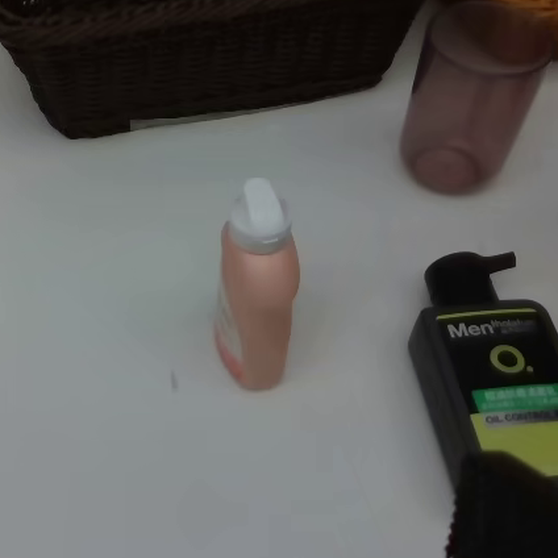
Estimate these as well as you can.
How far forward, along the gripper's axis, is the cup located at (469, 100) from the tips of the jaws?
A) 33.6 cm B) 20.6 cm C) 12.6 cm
A

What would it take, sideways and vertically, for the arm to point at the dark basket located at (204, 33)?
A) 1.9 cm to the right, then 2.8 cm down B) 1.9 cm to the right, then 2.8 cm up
B

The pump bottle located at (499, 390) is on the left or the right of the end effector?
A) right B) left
A

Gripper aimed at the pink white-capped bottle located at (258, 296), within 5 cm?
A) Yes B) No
B

